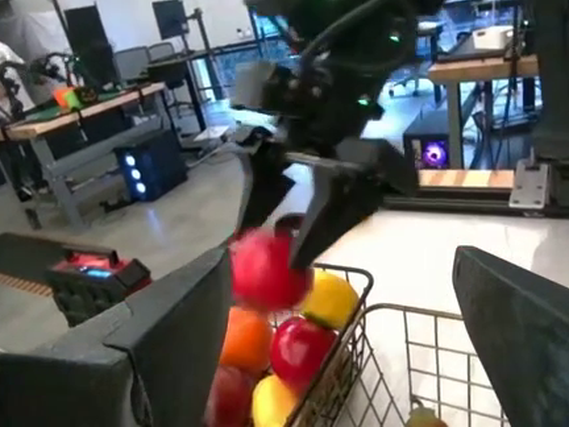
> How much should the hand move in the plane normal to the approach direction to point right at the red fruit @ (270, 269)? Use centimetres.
It's 3.4 centimetres left and 9.6 centimetres down.
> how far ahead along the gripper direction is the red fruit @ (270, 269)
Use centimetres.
Looks like 16.6 centimetres.
